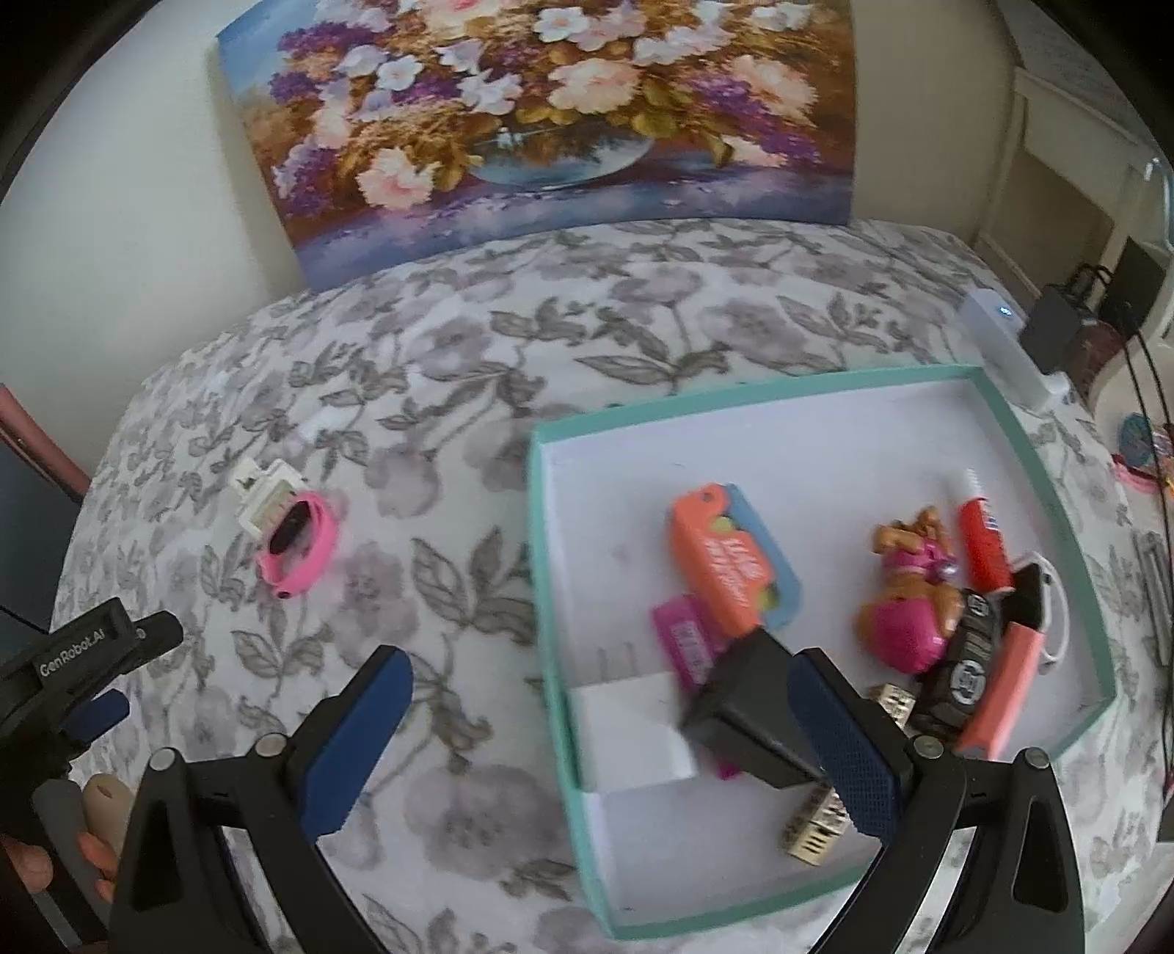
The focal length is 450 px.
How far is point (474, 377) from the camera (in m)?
0.283
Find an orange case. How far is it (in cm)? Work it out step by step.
Pixel: (715, 561)
Opposite edges: (685, 583), (773, 540)
Size in the image = sqrt((773 - 685)^2 + (583 - 540)^2) = 98 px
True size ≈ 4.3 cm
Depth = focal length * true size / size in the image = 450 * 4.3 / 98 = 19.7 cm
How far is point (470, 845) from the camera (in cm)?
15.9
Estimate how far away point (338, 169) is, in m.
0.292
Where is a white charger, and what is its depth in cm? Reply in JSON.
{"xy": [635, 727], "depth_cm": 15.2}
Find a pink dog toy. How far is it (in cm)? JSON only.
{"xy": [905, 600], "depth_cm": 14.8}
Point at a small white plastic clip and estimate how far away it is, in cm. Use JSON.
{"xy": [257, 494], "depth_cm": 22.3}
